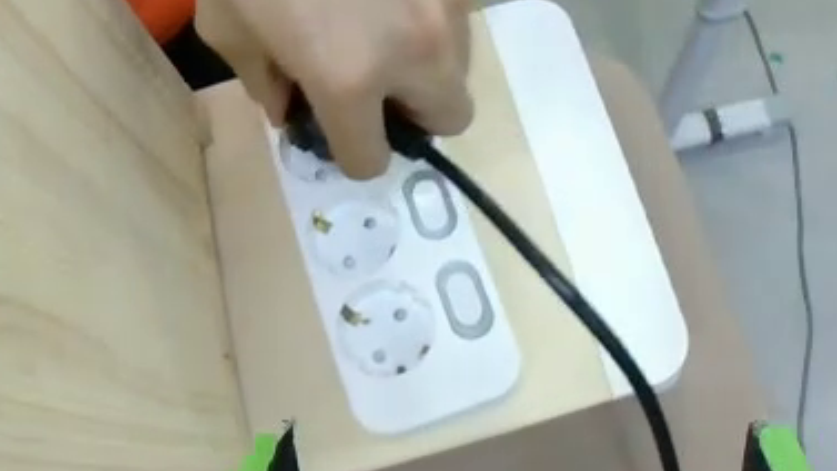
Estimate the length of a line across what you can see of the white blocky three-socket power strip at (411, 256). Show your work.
Real size ≈ 6.7 cm
Edges: (313, 289), (473, 236)
Apparent size = sqrt((473 - 313)^2 + (289 - 236)^2) = 169 px
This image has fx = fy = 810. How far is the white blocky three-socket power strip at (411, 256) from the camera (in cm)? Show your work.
Distance = focal length * real size / apparent size = 810 * 6.7 / 169 = 32.1 cm
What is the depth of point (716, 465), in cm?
37.9
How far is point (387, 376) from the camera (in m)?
0.30
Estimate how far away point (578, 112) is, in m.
0.38
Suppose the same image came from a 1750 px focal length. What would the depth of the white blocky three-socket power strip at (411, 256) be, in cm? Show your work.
Distance = focal length * real size / apparent size = 1750 * 6.7 / 169 = 69.4 cm
